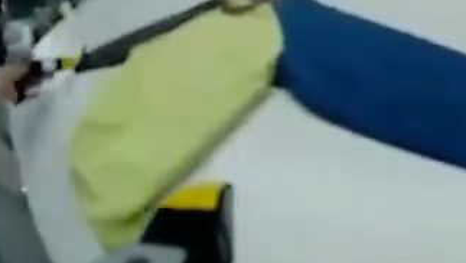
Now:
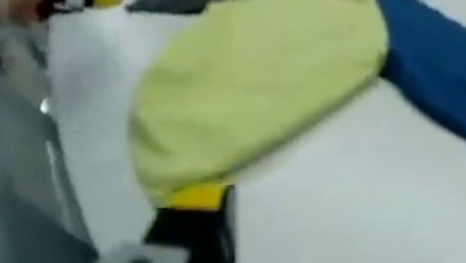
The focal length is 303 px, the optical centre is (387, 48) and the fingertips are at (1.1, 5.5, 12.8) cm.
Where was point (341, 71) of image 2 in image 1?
[237, 88]
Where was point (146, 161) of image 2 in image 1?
[85, 206]
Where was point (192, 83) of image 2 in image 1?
[115, 127]
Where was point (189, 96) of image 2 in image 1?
[113, 140]
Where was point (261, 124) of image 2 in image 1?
[173, 153]
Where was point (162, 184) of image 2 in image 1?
[100, 223]
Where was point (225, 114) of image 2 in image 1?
[143, 150]
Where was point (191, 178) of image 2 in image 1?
[121, 214]
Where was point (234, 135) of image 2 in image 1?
[150, 168]
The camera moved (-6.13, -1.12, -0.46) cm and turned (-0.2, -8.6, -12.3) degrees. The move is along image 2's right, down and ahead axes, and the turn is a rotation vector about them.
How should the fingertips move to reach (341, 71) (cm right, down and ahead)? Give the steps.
In image 1: (237, 88)
Lens distortion: too large to triangulate
Depth ≈ 27.6 cm
Right of the camera = (x - centre x) · depth / focal length = (341 - 387) · 27.6 / 303 = -4.2 cm
Down from the camera = (y - centre y) · depth / focal length = (71 - 48) · 27.6 / 303 = 2.1 cm
From the fingertips = (right, down, depth) - fingertips = (-4.2, 2.1, 27.6) - (1.1, 5.5, 12.8) = (-5.3, -3.4, 14.8) cm
If I closed now, would that point be between the fingertips? no
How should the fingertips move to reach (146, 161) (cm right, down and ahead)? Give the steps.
In image 1: (85, 206)
Lens distortion: too large to triangulate
Depth ≈ 16.8 cm
Right of the camera ≈ -18.9 cm
Down from the camera ≈ 8.8 cm
From the fingertips = (right, down, depth) - fingertips = (-18.9, 8.8, 16.8) - (1.1, 5.5, 12.8) = (-20.0, 3.3, 4.0) cm
If I closed now, would that point be between the fingertips? no
